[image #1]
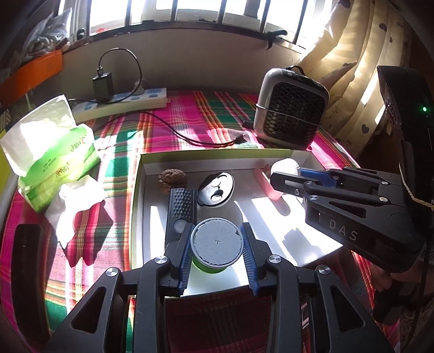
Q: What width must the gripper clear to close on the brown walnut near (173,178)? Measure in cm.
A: 2.0 cm
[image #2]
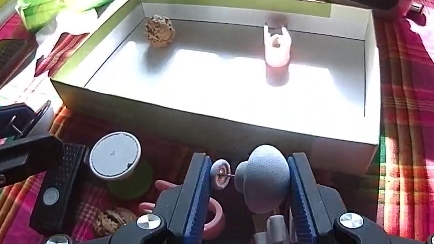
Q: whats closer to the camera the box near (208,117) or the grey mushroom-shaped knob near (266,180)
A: The grey mushroom-shaped knob
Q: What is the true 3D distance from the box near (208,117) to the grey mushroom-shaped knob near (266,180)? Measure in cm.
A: 8.1 cm
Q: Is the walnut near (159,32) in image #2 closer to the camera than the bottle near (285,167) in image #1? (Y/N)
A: N
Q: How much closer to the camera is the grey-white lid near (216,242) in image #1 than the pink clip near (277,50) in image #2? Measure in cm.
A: 14.9 cm
